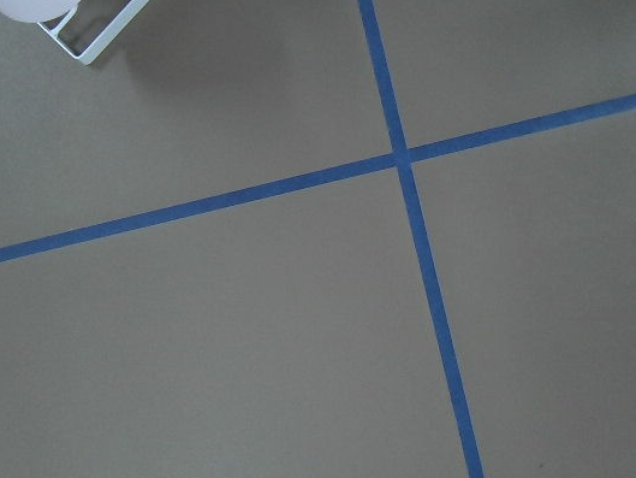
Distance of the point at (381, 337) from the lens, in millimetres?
390 millimetres
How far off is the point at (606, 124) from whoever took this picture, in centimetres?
37.8 centimetres
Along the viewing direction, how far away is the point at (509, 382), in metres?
0.383 metres
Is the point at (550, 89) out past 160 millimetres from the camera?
yep
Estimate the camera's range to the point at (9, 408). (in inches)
16.2 inches
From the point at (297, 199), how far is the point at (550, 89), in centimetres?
18.8 centimetres
